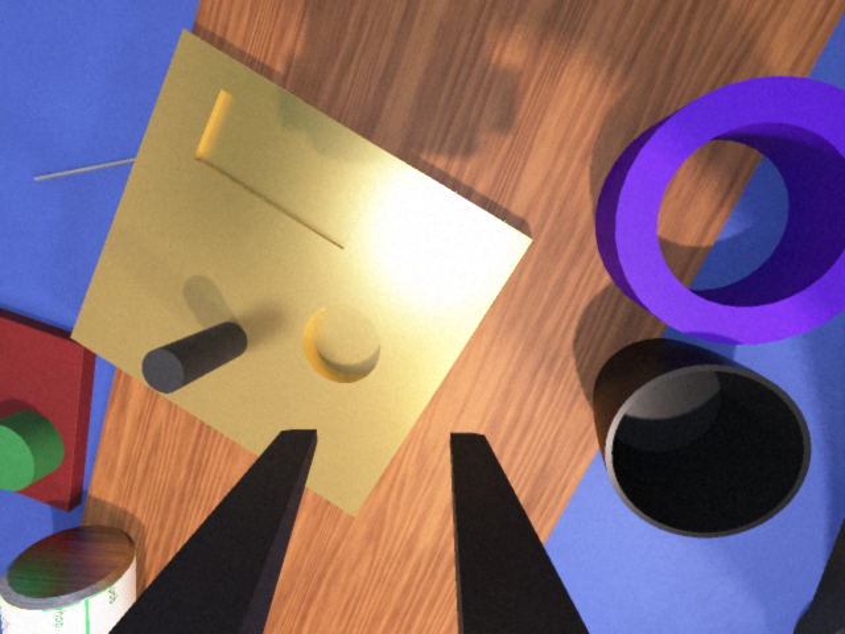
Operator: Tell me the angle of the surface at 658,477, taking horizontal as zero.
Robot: Roughly 83°
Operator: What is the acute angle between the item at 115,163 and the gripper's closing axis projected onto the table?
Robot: Roughly 9°
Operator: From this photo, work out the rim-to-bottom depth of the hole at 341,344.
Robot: Roughly 1.5 cm
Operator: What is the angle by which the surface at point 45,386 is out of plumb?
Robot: Roughly 90°
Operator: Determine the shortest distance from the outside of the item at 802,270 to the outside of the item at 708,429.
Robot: Roughly 0.5 cm
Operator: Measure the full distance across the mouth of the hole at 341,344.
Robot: Roughly 4.7 cm
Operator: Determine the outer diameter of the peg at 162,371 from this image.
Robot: Roughly 2.3 cm
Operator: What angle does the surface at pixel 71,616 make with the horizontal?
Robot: Roughly 45°
